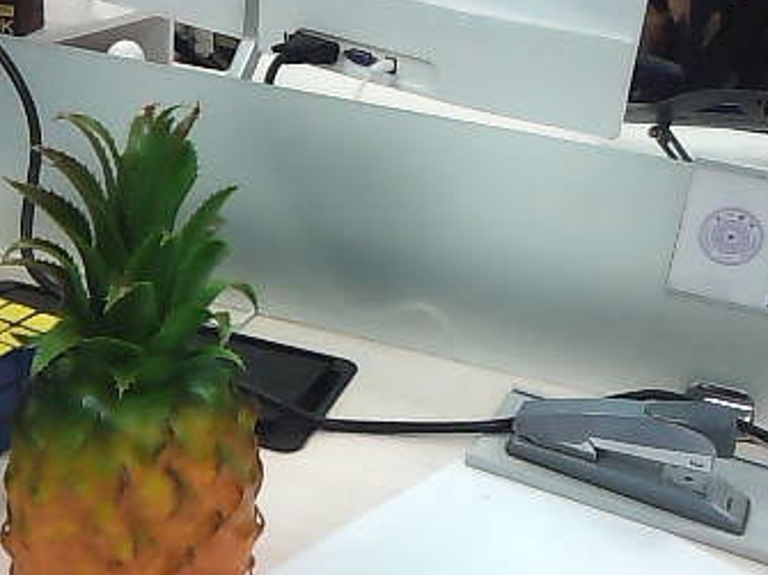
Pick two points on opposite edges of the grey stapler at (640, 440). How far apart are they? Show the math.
Actual span ≈ 5.3 cm
Opposite edges: (622, 492), (654, 402)
Apparent span = √((654 - 622)² + (492 - 402)²) = 96 px
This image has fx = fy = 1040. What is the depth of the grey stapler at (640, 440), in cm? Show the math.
Depth = focal length · actual span / apparent span = 1040 · 5.3 / 96 = 57.4 cm
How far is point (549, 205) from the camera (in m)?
0.64
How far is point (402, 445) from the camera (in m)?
0.59
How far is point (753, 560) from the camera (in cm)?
53.6
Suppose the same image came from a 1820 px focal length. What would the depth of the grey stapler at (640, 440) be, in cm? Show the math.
Depth = focal length · actual span / apparent span = 1820 · 5.3 / 96 = 100.5 cm
